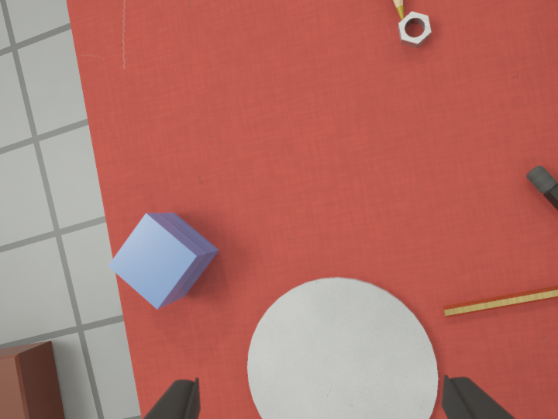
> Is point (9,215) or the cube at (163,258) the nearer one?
The cube at (163,258) is closest.
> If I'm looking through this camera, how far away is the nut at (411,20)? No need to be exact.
Roughly 217mm.
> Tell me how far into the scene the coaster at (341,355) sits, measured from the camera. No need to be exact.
It's 224mm away.
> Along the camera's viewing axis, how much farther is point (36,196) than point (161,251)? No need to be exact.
My estimate is 48mm.
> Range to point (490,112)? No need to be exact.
It's 214mm away.
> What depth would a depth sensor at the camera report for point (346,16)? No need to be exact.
Its depth is about 227mm.
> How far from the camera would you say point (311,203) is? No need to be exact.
Maybe 230mm.
